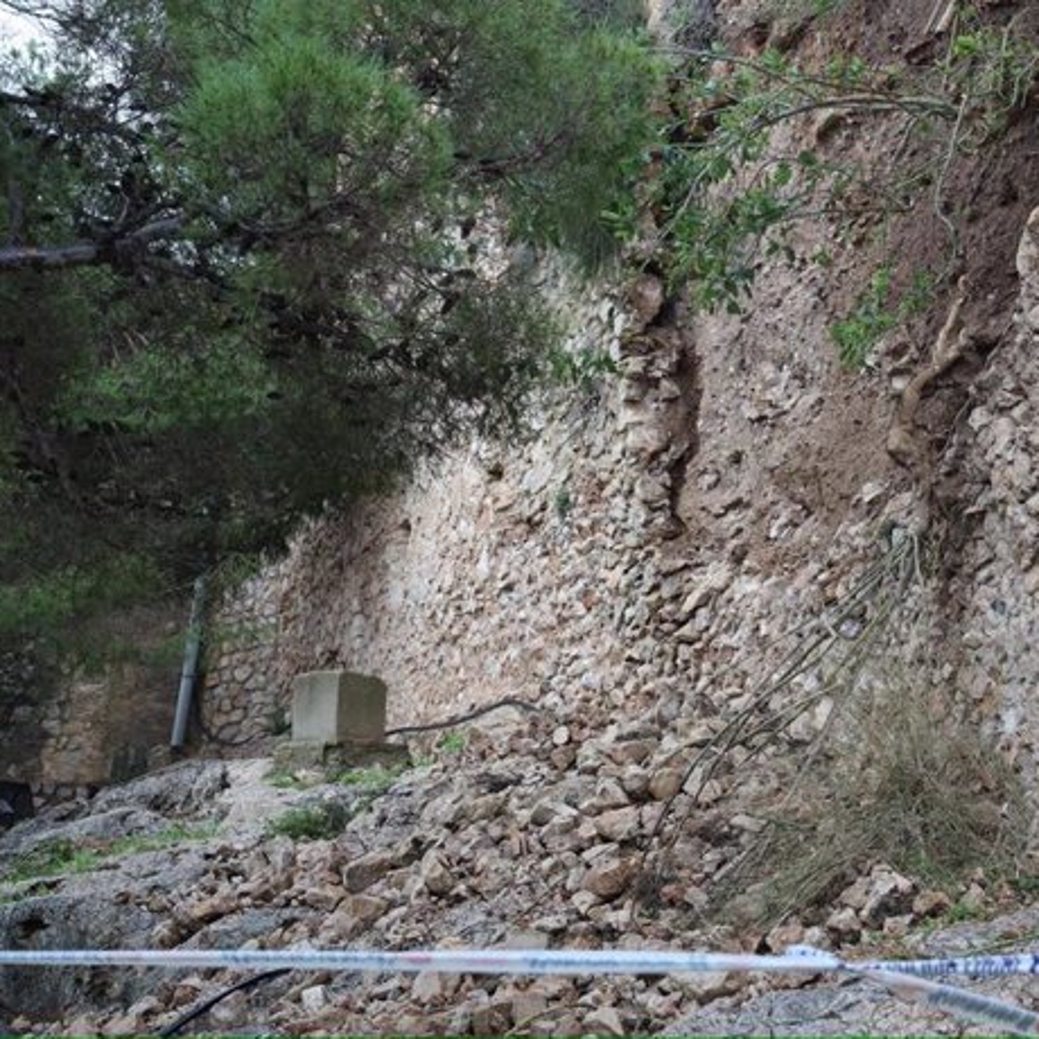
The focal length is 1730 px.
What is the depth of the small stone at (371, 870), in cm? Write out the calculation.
Edges: (341, 882), (393, 860)
Actual size ≈ 20.6 cm
Size in pixels = √((393 − 341)² + (882 − 860)²) = 56 px
Depth = focal length × actual size ÷ size in pixels = 1730 × 20.6 ÷ 56 = 636.4 cm
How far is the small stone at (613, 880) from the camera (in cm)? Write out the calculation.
Edges: (582, 878), (634, 878)
Actual size ≈ 16.6 cm
Size in pixels = 634 − 582 = 52 px
Depth = focal length × actual size ÷ size in pixels = 1730 × 16.6 ÷ 52 = 552.3 cm
